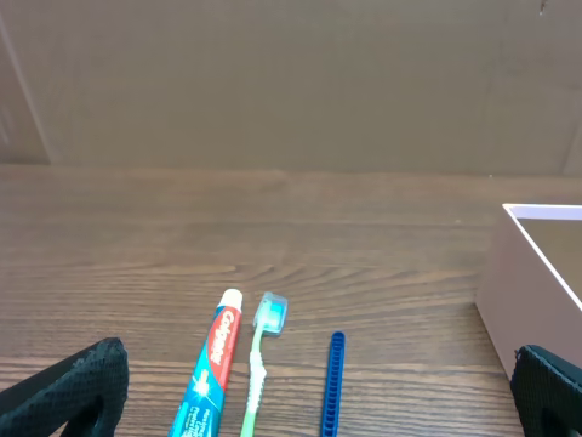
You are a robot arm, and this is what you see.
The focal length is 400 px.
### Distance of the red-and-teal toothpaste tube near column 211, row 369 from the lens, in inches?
Approximately 11.0 inches

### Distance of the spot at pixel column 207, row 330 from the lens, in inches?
Approximately 13.1 inches

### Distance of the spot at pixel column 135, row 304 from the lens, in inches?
Approximately 14.3 inches

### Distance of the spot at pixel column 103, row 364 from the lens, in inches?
Approximately 3.5 inches

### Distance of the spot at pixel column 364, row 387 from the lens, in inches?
Approximately 11.0 inches

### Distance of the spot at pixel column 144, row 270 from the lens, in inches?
Approximately 16.1 inches

